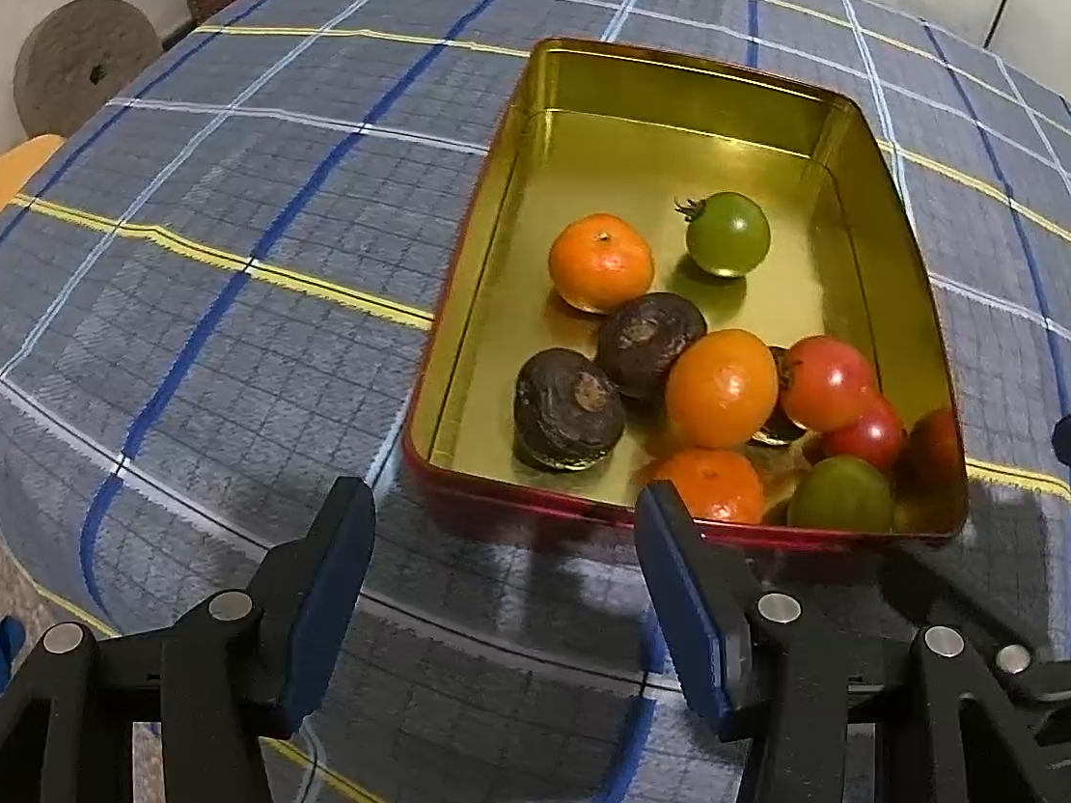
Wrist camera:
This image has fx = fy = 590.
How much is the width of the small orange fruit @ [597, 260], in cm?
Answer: 3.8 cm
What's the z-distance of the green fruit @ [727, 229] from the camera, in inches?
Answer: 8.9 in
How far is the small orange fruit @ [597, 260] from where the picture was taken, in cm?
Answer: 21.4 cm
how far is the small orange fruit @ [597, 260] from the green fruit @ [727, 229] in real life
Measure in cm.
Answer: 5.9 cm
